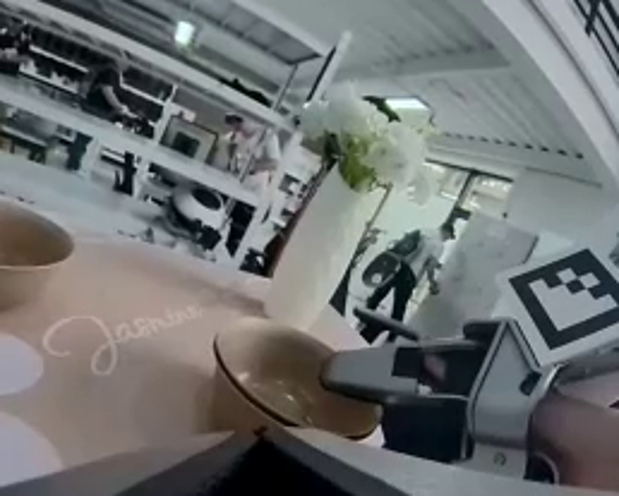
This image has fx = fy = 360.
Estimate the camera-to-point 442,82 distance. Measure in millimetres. 3537 millimetres.
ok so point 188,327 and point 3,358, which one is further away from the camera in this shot Point 188,327.
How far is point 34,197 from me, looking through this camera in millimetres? 1437 millimetres.
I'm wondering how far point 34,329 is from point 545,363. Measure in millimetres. 299 millimetres.
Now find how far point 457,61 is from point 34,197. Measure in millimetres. 3288 millimetres.
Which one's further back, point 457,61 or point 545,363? Point 457,61.
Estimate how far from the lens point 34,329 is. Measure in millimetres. 202 millimetres.
